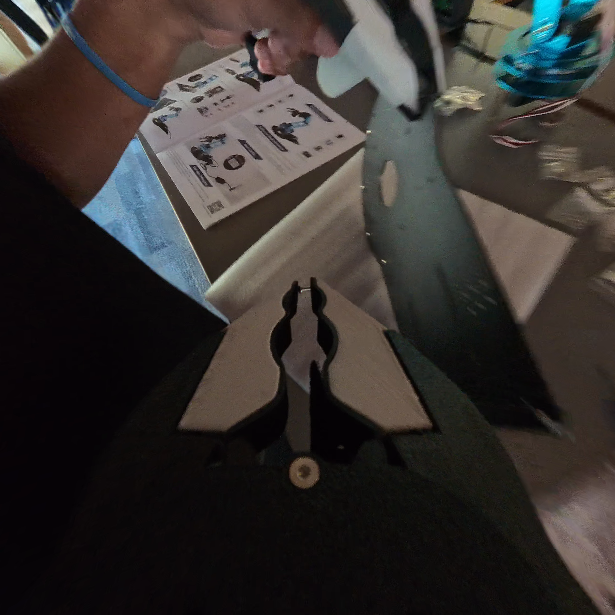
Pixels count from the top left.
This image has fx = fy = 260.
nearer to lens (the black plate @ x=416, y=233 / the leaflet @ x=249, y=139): the black plate
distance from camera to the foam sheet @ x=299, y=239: 32 cm
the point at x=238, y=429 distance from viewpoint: 6 cm
